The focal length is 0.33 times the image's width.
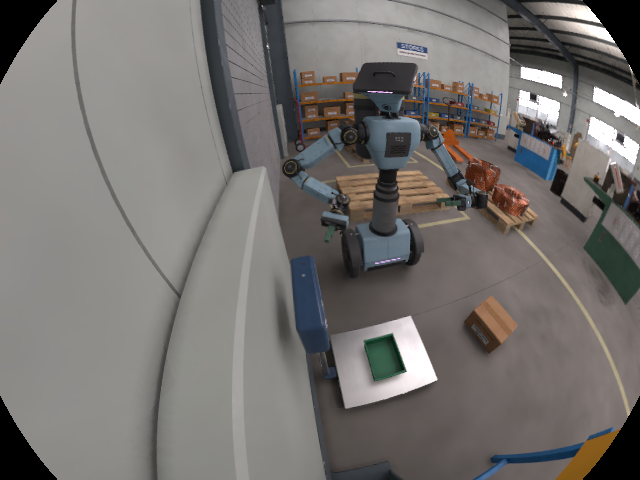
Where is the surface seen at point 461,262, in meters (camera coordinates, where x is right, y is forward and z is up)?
(1.201, 1.540, -0.191)

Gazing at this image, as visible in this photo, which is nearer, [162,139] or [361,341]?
[162,139]

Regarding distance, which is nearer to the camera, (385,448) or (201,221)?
(201,221)

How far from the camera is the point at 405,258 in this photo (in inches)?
56.20

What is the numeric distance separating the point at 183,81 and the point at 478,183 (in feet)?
9.90

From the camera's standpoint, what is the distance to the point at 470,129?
4.95m

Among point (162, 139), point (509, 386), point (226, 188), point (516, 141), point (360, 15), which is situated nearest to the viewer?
point (162, 139)

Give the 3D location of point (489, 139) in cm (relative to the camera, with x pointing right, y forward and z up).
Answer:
(599.0, 531.0, 355.1)

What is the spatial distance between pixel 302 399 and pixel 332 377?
1.644ft

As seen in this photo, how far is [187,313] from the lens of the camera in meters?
0.27

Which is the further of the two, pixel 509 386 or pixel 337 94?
pixel 337 94

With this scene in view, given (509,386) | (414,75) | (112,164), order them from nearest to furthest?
(112,164)
(414,75)
(509,386)

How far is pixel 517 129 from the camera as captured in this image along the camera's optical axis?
3.23m

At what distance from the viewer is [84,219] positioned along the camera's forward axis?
12.7 cm

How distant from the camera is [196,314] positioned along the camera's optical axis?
27.1 centimetres

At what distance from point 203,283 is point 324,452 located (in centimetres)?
95.2

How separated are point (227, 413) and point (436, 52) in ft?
24.92

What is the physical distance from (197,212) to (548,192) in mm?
5270

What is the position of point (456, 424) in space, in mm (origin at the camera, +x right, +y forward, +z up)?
(727, 668, -983)

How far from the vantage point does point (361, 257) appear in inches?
52.56

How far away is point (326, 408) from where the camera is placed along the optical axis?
882 millimetres

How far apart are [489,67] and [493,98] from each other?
138.1 cm

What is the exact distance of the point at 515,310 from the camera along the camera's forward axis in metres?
1.09
